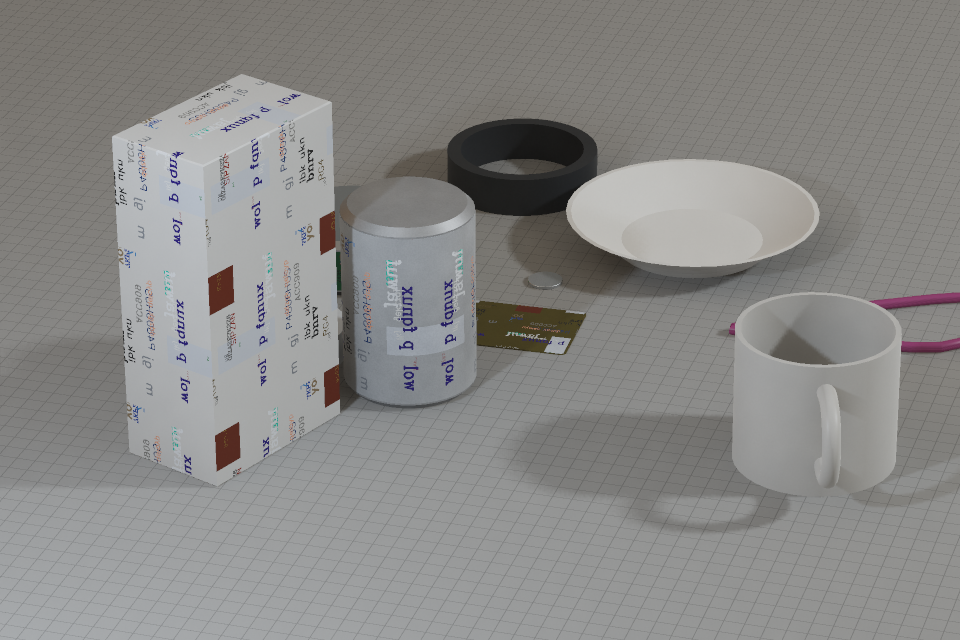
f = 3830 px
Tell me which of the mug @ (816, 393) and the plate @ (692, 216) is more distant from the lens. Reply in plain English. -> Comparing the plate @ (692, 216) and the mug @ (816, 393), the more distant object is the plate.
From the spot at (173, 403), how far is the plate @ (692, 216) in meters? Reply in plain English. -> The spot at (173, 403) and the plate @ (692, 216) sit about 0.42 metres from each other.
In terms of distance from the camera, does the spot at (482, 64) exceed the can @ (408, 291)? -> Yes
What's the depth to the box @ (228, 276) in meters? Reply in plain English. -> From where the picture was taken, the box @ (228, 276) is about 1.99 metres away.
Is distance camera to the spot at (256, 307) smaller than 1 metre? -> No
how far away is the mug @ (816, 393) from the box @ (228, 276)
[meters] Reply in plain English. -> The box @ (228, 276) and the mug @ (816, 393) sit about 0.31 metres from each other.
The spot at (865, 444) vs the spot at (786, 182), which is nearer the lens? Reply in plain English. -> Weighing the spot at (865, 444) against the spot at (786, 182) for camera distance, the nearer is the spot at (865, 444).
Is the spot at (173, 403) farther from the camera than the spot at (345, 182), or is it the other way around? Reply in plain English. -> In this photo, of the spot at (173, 403) and the spot at (345, 182), the more distant one is the spot at (345, 182).
